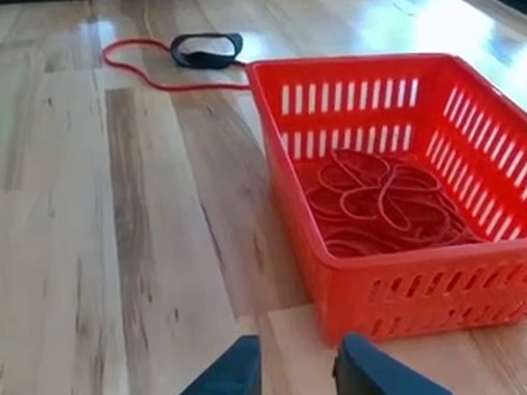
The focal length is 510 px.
Input: To centre the red basket at (411, 106) by trimming the frame, which side should I trim, right or left? Return JSON.
Output: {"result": "left"}
Input: Hooking the red basket at (411, 106) and towing it rightward across the picture would take it which way, away from the centre or toward the centre? Return JSON.
Output: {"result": "away from the centre"}
